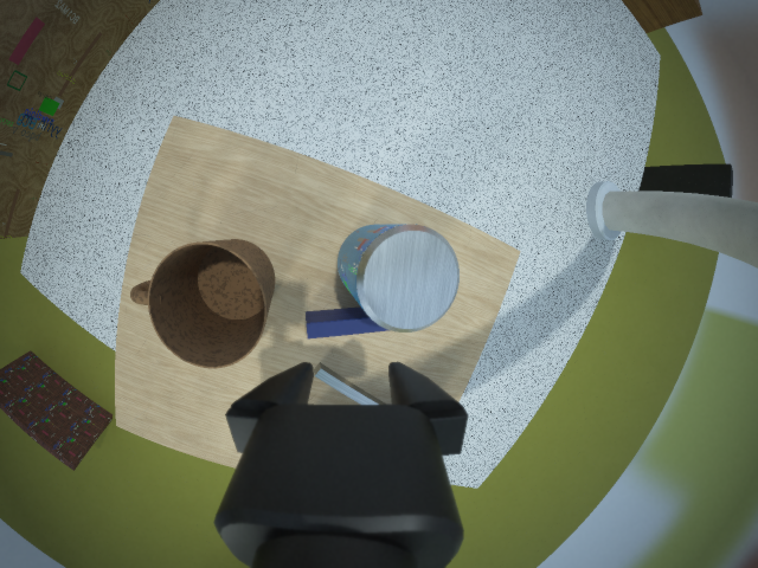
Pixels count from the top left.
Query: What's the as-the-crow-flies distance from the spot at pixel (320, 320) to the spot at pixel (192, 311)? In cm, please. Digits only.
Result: 11.5
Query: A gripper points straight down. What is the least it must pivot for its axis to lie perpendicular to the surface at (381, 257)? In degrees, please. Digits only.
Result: 0
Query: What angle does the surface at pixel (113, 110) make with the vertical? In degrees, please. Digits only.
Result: 90
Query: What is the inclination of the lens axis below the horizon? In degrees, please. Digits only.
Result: 72
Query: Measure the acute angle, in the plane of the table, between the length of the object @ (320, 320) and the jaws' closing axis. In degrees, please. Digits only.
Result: 1
